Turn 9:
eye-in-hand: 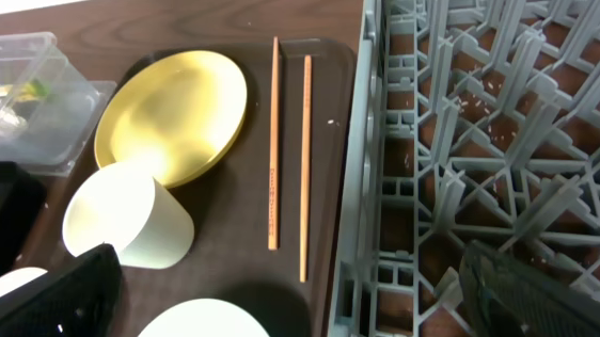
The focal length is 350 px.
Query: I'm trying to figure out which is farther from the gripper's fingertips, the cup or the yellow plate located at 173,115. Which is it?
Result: yellow plate
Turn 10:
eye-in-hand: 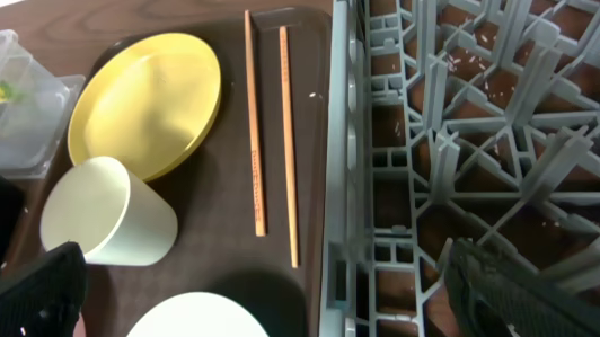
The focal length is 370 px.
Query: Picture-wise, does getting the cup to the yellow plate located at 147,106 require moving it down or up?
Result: up
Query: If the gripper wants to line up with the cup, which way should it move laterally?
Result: left
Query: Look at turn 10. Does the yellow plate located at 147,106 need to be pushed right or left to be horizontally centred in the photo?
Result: right
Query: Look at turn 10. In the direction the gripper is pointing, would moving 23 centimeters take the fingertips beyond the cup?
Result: Yes
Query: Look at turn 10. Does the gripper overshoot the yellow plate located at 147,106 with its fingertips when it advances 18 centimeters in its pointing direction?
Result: No
